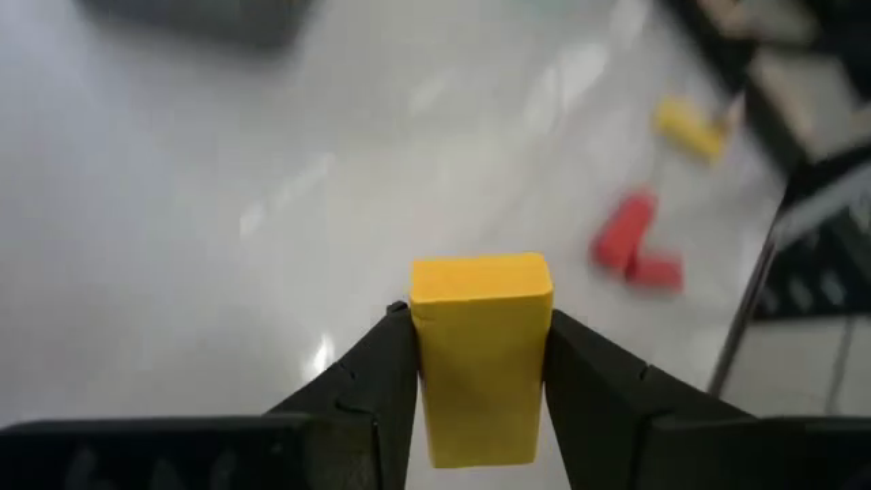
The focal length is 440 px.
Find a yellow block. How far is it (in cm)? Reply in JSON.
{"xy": [482, 298], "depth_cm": 8.5}
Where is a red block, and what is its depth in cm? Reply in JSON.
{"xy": [618, 240], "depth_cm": 38.3}
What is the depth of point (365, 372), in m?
0.07
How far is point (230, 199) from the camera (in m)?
0.26
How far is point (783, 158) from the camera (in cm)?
58.2
